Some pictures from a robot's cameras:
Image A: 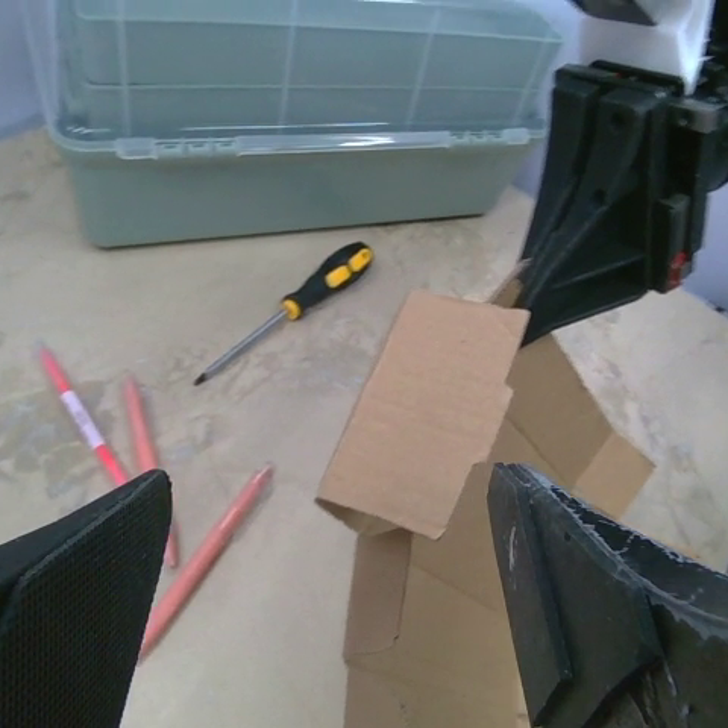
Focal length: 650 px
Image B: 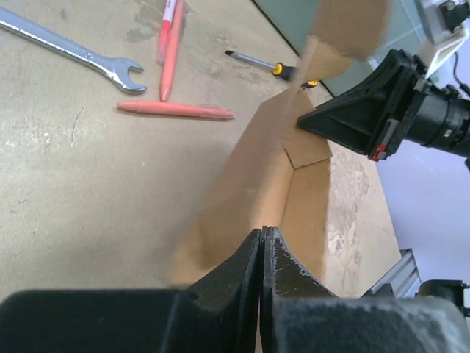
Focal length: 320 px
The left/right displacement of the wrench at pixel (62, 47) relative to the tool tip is 16.6 centimeters to the left.
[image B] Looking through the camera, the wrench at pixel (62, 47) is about 24.6 centimeters away.
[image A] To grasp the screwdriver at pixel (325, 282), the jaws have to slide left.
